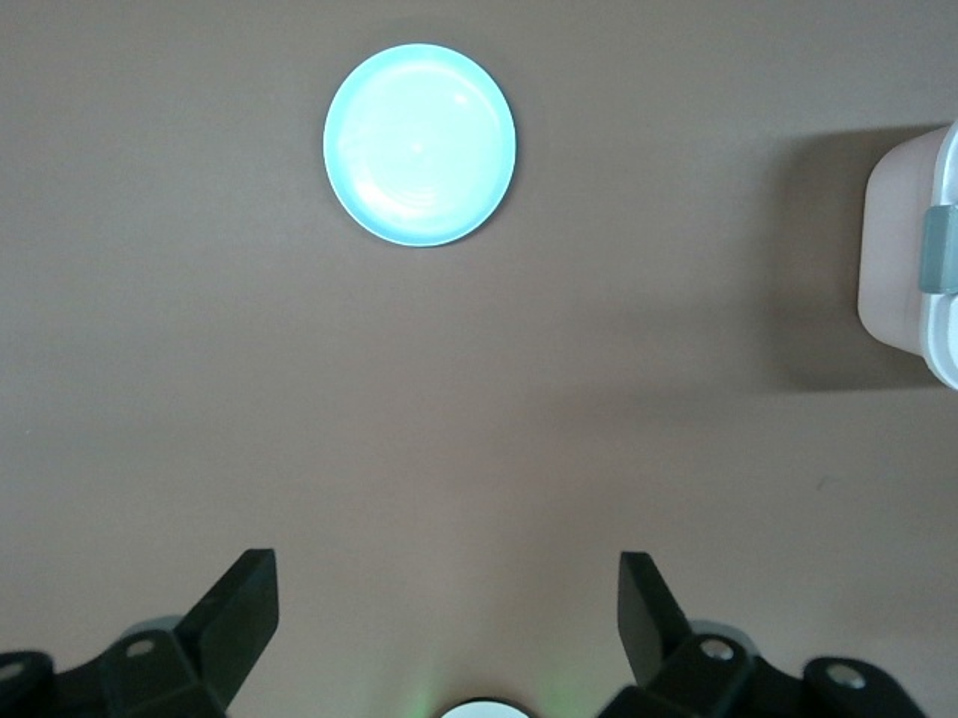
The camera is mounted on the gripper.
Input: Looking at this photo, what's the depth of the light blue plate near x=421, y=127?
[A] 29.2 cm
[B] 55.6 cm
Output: B
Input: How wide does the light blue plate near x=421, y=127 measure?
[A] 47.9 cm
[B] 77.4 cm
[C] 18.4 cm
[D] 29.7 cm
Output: C
